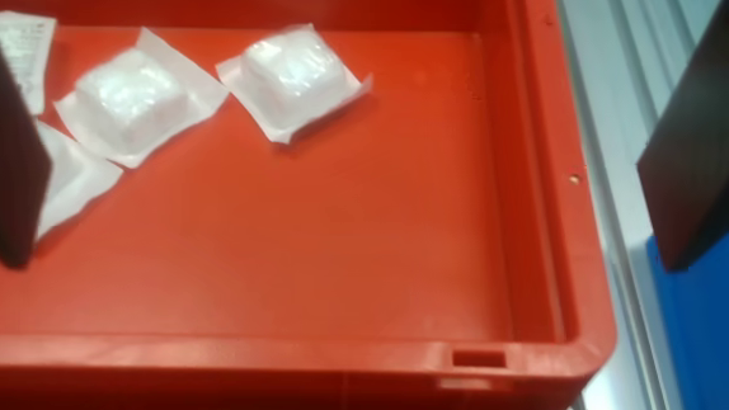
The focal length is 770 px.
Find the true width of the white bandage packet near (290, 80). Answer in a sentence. The real-world width of the white bandage packet near (290, 80) is close to 2.4 in.
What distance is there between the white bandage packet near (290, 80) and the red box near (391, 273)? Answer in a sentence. Between the white bandage packet near (290, 80) and the red box near (391, 273), the distance is 5.1 in.
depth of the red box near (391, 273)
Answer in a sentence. The red box near (391, 273) is at a depth of 16.5 in.
